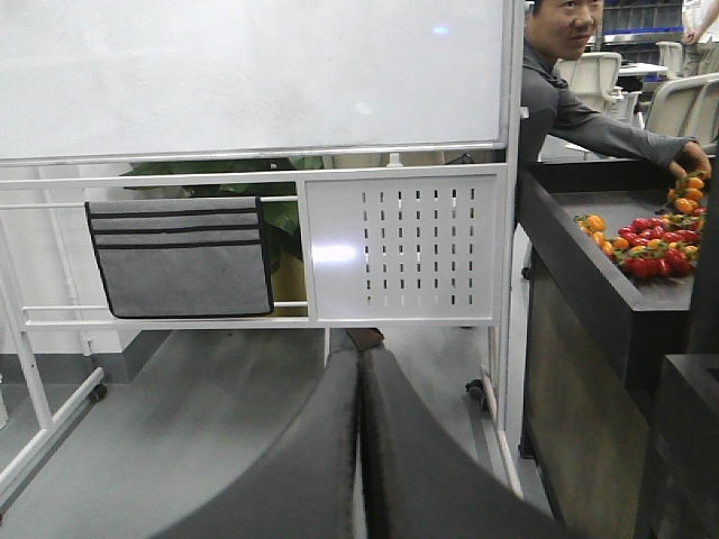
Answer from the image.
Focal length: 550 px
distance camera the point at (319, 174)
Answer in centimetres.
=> 119.4 centimetres
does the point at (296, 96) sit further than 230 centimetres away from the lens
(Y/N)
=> N
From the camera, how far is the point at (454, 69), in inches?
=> 43.6 inches
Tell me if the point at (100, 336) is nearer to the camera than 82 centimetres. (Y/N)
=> N
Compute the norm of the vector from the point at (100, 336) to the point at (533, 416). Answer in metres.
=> 1.344 metres
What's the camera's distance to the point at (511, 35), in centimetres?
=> 107.1 centimetres
